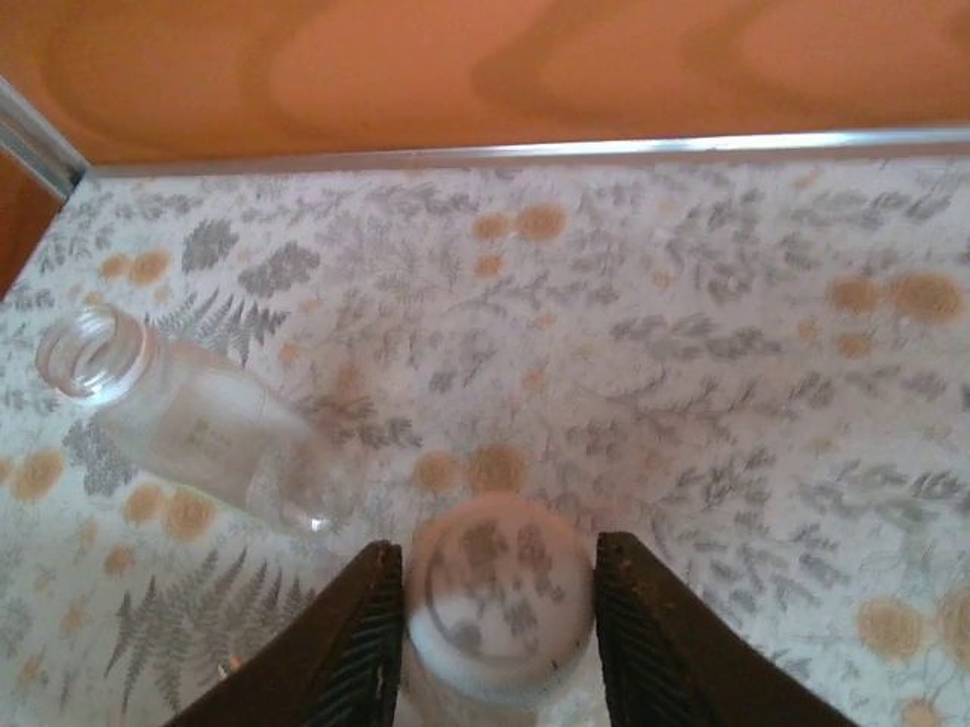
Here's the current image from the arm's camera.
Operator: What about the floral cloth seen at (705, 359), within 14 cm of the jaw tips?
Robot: Nope.
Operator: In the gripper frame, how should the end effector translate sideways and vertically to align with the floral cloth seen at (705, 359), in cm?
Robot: 13.7 cm to the right, 9.4 cm down.
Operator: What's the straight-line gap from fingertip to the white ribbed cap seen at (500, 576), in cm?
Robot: 0.4 cm.
